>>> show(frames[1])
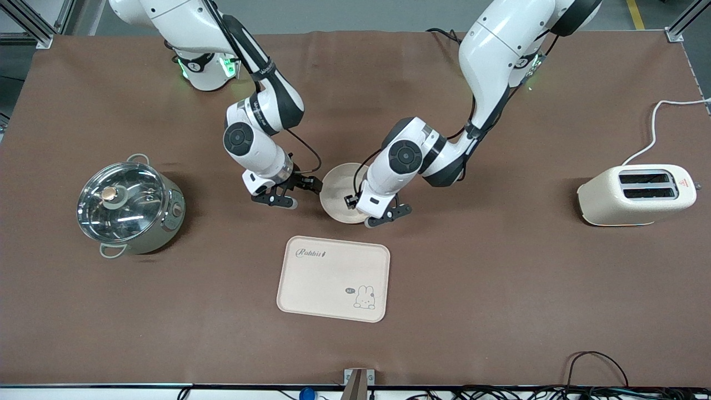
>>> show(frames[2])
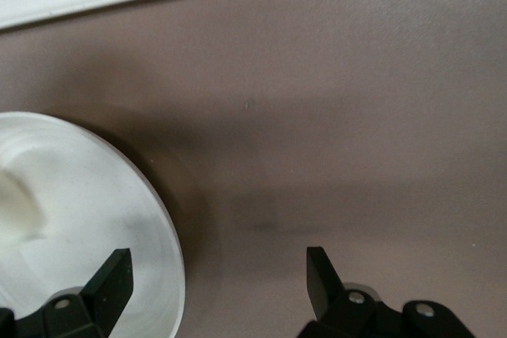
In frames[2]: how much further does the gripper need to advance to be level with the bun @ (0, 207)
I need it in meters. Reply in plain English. About 0.075 m along the axis.
